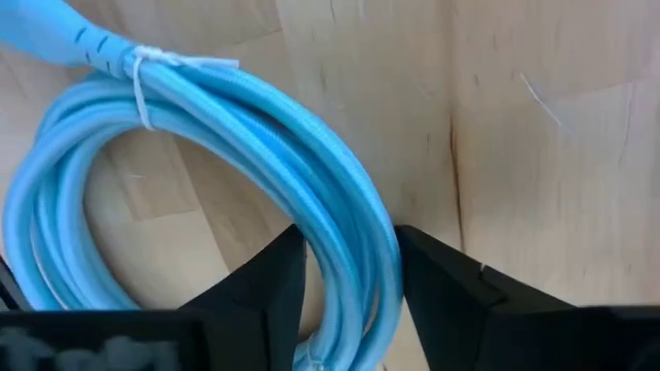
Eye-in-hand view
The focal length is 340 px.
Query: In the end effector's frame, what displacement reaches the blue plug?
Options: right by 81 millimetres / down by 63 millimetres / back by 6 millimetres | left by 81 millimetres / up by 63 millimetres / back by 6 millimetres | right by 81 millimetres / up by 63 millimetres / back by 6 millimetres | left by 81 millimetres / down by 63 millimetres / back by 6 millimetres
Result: left by 81 millimetres / up by 63 millimetres / back by 6 millimetres
